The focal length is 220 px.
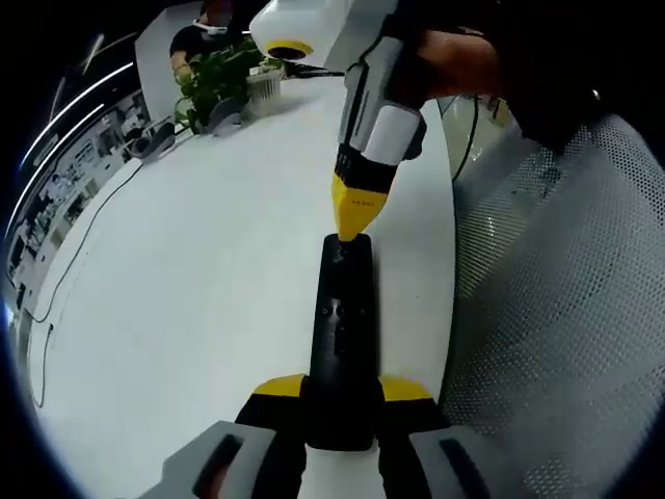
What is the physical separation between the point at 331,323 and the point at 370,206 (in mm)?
73

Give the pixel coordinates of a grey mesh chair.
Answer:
(561, 291)

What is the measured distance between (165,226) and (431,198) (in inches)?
13.10

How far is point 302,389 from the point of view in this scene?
0.294 ft

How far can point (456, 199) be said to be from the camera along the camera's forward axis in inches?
8.90

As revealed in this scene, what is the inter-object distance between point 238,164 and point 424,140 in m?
0.312

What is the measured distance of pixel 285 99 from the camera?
56.0cm

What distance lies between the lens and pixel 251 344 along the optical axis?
13.8cm

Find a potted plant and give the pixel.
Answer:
(223,78)

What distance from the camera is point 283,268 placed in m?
0.174

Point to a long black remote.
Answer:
(343,322)

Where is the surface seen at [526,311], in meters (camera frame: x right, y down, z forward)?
(0.119, 0.029, 0.104)

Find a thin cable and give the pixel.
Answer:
(88, 229)

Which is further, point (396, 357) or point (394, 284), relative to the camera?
point (394, 284)

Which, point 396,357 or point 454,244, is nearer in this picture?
point 396,357

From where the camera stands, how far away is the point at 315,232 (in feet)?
0.643

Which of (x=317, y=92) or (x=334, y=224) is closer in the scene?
(x=334, y=224)

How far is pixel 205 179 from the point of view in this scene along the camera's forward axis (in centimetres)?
27.2

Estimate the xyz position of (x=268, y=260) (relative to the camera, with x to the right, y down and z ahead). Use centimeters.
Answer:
(-6.3, -0.5, 17.9)

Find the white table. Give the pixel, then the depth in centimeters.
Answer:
(208, 281), 16.9 centimeters

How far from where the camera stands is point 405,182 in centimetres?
23.9

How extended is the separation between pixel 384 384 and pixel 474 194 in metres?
0.210
